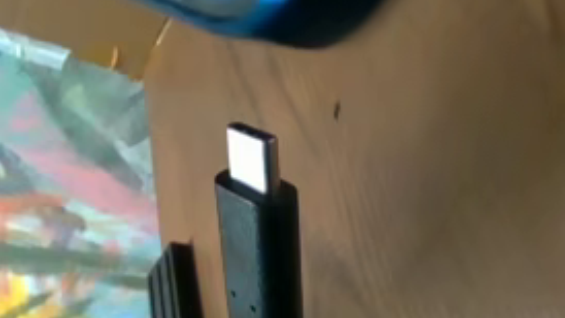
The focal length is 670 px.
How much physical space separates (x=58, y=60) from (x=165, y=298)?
1.415ft

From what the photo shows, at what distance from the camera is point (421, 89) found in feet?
1.36

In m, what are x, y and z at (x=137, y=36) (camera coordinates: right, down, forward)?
(-0.198, -0.167, 0.899)

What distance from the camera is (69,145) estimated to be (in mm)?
1023

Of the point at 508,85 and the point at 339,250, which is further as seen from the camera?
the point at 339,250

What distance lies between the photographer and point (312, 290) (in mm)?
466

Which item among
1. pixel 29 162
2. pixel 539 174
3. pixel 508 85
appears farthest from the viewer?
pixel 29 162

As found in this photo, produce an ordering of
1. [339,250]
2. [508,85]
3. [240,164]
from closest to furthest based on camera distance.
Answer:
[240,164]
[508,85]
[339,250]

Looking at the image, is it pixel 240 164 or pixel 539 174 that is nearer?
pixel 240 164

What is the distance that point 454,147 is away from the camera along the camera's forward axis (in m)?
0.38

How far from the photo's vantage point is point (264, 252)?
0.09 m

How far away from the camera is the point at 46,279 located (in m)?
1.23

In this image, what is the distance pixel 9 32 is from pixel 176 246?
0.41 metres

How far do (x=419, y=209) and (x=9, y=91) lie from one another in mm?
724

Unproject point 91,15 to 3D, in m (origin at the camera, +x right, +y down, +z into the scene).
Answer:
(-0.250, -0.188, 0.862)

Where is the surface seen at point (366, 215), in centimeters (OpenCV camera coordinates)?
(5.3, 3.6, 43.5)

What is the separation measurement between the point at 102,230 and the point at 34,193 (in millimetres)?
147

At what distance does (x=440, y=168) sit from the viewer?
0.39 meters

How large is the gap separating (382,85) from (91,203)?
0.79 metres

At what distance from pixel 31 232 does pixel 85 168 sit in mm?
179

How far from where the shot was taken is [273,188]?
0.276 ft

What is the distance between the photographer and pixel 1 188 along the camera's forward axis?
1055 millimetres
